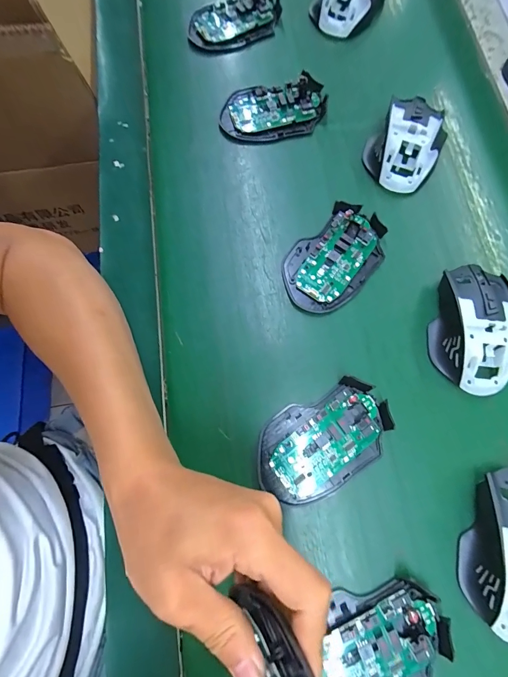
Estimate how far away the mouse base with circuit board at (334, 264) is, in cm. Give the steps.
Edges: (376, 216), (292, 304)
Actual size ≈ 11.6 cm
Size in pixels = √((376 - 292)² + (304 - 216)²) = 122 px
Focal length ≈ 350 px
Distance = focal length × actual size / size in pixels = 350 × 11.6 / 122 = 33.3 cm
